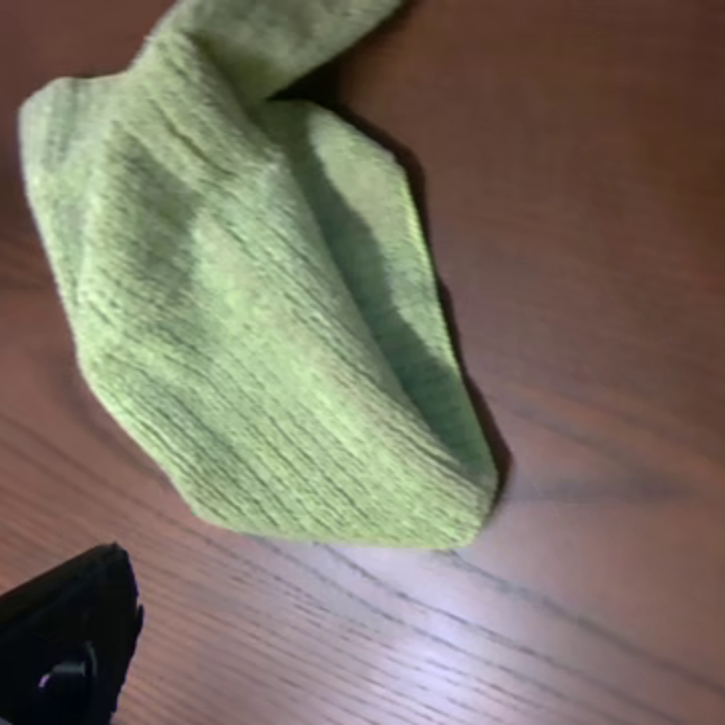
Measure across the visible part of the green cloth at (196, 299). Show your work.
Physical size ≈ 14.1 cm
Edge pixels: (71, 326), (426, 252)
Apparent size = √((426 − 71)² + (326 − 252)²) = 363 px
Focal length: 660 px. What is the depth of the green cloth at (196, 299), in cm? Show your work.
Distance from the camera = focal length × physical size ÷ apparent size = 660 × 14.1 ÷ 363 = 25.6 cm
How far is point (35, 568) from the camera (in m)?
0.33
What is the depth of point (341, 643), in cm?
27.6
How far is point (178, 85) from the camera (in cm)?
20.9
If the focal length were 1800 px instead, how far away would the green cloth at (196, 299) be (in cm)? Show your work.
Distance from the camera = focal length × physical size ÷ apparent size = 1800 × 14.1 ÷ 363 = 69.9 cm
